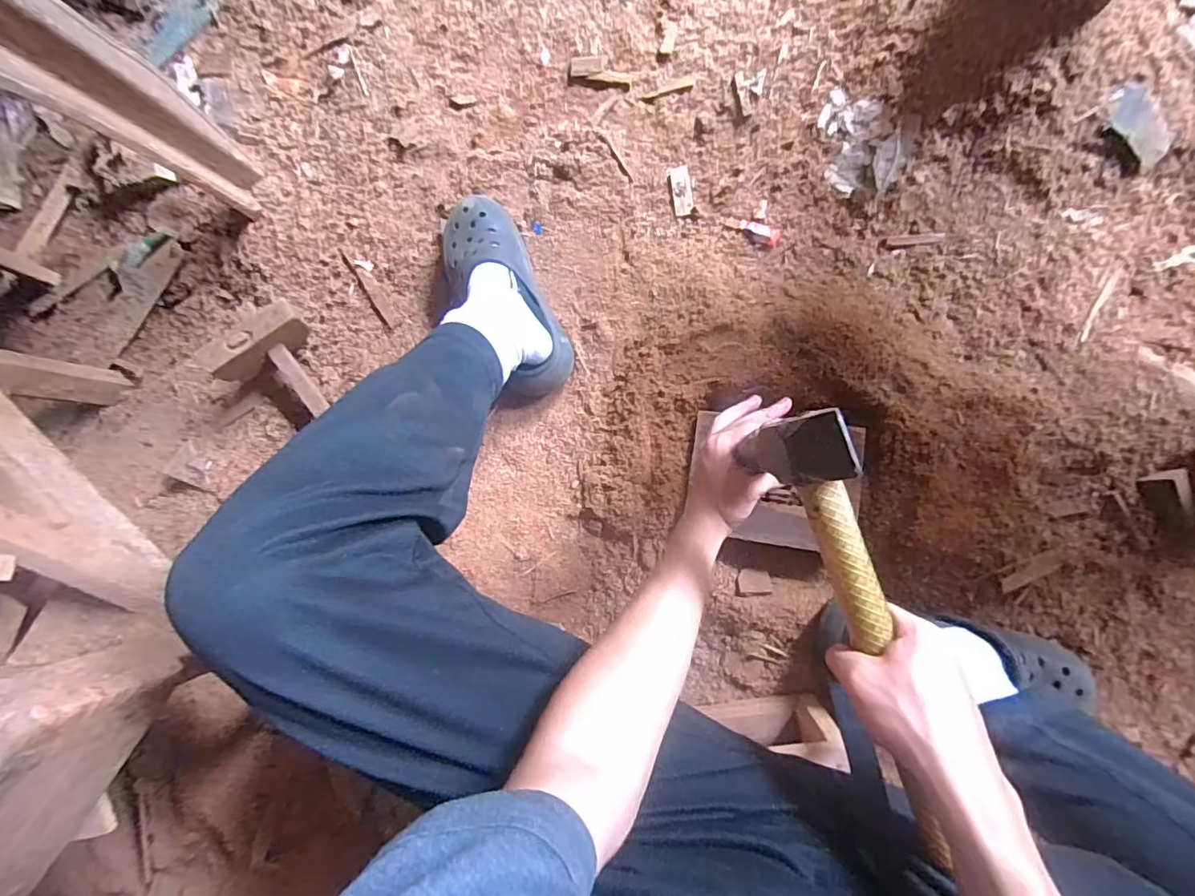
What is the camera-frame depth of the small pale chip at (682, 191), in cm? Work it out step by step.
Opposite edges: (678, 166), (685, 218)
Physical size across the view ~ 6.6 cm
Size in the image = sqrt((685 - 678)**2 + (218 - 166)**2) = 52 px
Focal length ~ 530 px
Distance from the camera = focal length * physical size / size in the image = 530 * 6.6 / 52 = 67.3 cm
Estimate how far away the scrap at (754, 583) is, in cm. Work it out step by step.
Opposite edges: (735, 582), (772, 582)
Physical size across the view ~ 4.2 cm
Size in the image = 772 - 735 = 37 px
Distance from the camera = focal length * physical size / size in the image = 530 * 4.2 / 37 = 60.2 cm
